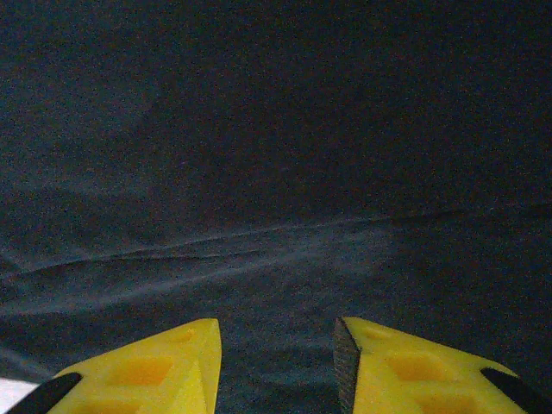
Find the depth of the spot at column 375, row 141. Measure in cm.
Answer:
11.7 cm.
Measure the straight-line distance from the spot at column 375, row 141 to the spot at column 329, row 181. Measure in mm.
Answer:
22 mm or so.
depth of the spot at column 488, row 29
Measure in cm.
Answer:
About 9.6 cm from the camera.
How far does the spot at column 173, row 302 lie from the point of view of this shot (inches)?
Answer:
Around 7.0 in.
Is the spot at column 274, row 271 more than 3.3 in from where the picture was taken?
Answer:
Yep
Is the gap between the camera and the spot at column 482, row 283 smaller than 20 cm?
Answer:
Yep
